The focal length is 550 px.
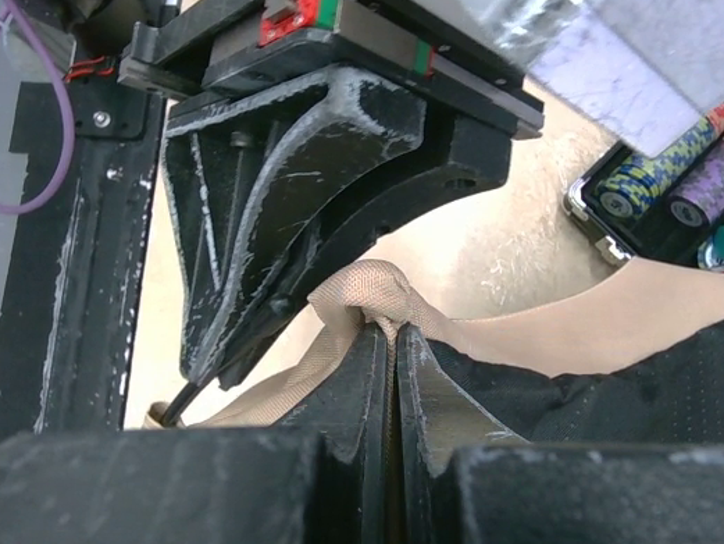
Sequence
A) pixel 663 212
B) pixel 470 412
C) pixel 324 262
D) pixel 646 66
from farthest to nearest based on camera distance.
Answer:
pixel 663 212 > pixel 324 262 > pixel 470 412 > pixel 646 66

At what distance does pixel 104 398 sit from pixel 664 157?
0.48 meters

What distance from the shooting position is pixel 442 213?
0.46 meters

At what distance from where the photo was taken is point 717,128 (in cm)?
40.6

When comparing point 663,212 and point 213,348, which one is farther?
point 663,212

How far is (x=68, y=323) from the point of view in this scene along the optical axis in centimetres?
46.3

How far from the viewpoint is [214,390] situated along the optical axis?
1.466 ft

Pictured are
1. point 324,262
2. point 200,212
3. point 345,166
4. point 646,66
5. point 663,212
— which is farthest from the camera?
point 663,212

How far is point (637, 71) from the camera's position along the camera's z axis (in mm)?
64

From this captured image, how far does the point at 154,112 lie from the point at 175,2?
107 millimetres

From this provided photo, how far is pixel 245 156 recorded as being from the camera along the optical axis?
16.2 cm

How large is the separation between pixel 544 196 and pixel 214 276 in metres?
0.35

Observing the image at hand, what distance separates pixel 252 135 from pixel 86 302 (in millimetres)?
380

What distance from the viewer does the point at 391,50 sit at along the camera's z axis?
4.06 inches

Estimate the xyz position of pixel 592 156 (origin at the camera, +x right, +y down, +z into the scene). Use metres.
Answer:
(0.197, -0.099, 0.454)

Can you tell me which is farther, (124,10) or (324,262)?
(124,10)

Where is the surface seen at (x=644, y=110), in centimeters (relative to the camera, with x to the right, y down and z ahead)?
(3.7, -2.1, 6.9)

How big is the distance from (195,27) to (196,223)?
6.3 centimetres

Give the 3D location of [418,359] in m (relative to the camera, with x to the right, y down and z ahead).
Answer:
(0.012, 0.018, 0.113)

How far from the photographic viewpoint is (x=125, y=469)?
3.4cm

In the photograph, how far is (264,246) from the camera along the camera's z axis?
0.14m

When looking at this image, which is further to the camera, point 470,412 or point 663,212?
point 663,212

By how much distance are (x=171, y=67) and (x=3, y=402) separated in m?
0.41
